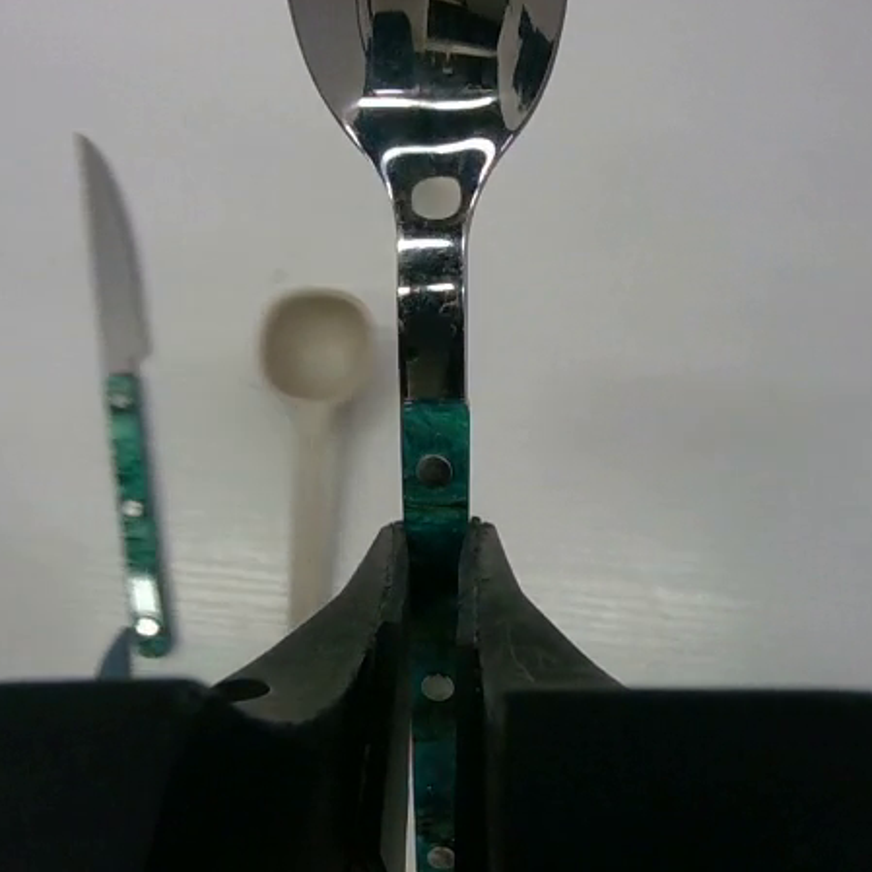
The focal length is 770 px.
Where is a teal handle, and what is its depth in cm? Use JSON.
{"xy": [131, 463], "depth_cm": 31.0}
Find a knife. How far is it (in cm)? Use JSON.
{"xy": [113, 255], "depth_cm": 33.6}
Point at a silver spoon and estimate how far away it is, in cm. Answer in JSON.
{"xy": [430, 65], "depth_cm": 11.5}
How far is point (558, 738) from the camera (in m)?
0.032
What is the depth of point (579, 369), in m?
0.324
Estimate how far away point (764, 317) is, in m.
0.331
